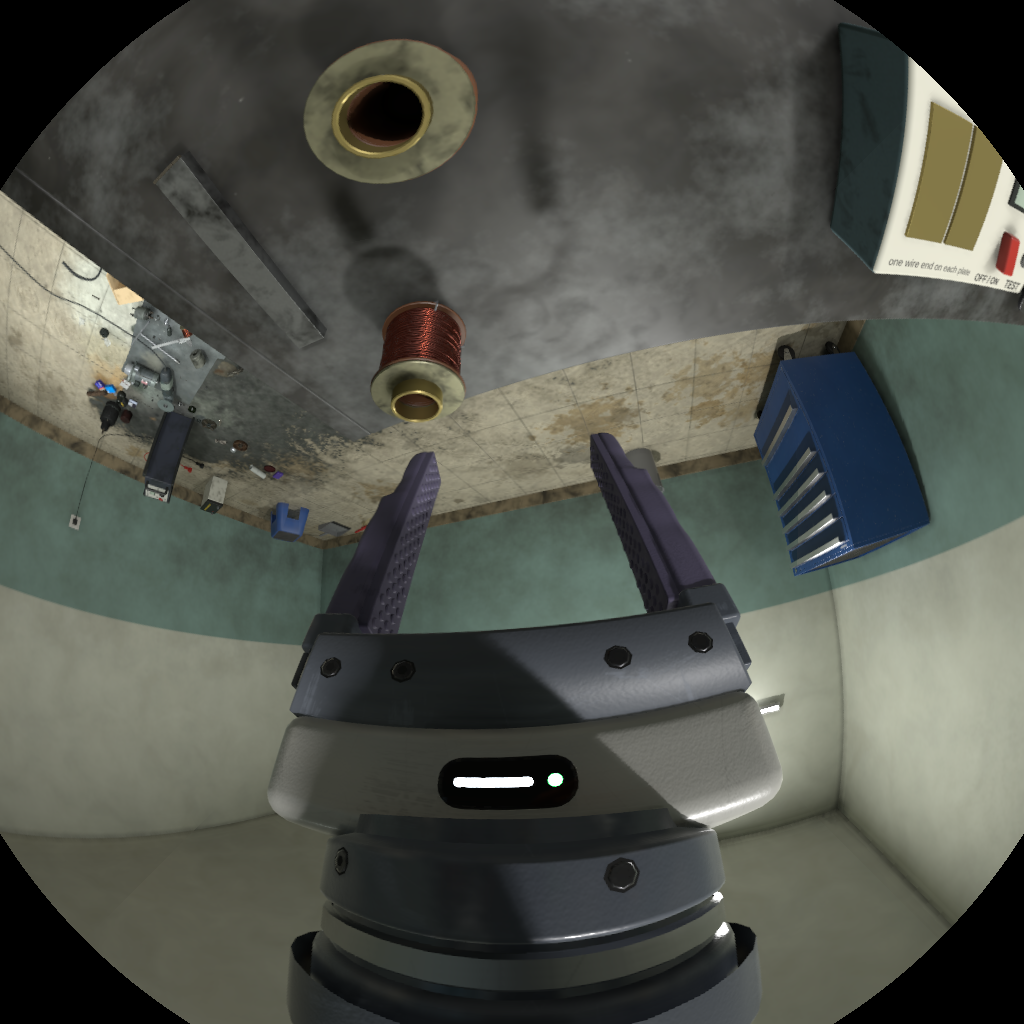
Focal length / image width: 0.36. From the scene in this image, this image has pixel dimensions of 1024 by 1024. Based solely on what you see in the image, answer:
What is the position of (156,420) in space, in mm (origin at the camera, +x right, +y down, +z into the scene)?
(-1992, -513, 1301)

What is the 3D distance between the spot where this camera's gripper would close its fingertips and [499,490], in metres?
2.469

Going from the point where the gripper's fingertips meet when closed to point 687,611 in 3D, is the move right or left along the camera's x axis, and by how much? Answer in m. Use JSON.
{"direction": "right", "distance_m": 0.032}

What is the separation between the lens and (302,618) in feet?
9.773

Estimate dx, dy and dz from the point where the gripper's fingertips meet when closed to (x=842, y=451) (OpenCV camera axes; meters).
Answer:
(1.284, -0.210, 0.824)

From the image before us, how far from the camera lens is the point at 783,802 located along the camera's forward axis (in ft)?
4.431

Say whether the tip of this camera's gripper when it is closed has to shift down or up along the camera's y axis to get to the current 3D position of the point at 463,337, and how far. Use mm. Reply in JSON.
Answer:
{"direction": "up", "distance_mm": 80}

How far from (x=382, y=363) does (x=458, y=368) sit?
0.040 m

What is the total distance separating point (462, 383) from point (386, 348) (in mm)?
47

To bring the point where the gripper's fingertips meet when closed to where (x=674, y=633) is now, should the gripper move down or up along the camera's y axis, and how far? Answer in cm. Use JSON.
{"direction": "down", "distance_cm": 4.6}

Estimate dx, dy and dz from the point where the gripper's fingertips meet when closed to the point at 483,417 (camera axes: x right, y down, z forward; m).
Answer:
(-0.143, -0.447, 1.610)

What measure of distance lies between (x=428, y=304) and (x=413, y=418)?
65mm

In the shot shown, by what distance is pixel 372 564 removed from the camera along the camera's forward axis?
9.9cm

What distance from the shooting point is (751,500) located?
209.5 cm

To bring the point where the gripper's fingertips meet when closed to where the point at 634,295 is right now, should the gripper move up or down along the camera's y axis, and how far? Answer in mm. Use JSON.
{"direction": "up", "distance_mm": 100}

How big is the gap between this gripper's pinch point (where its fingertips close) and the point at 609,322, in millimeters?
113

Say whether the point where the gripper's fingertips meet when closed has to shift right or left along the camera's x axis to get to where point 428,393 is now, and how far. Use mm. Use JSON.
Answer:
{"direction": "left", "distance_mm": 41}

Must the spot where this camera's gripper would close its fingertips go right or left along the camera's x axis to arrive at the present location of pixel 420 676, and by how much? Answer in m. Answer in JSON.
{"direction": "left", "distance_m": 0.016}

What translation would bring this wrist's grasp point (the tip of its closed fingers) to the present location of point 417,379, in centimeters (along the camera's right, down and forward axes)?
(-4.7, -4.0, 0.1)

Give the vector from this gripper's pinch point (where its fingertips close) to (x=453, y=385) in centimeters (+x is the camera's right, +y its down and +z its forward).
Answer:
(-3.0, -3.9, 0.9)
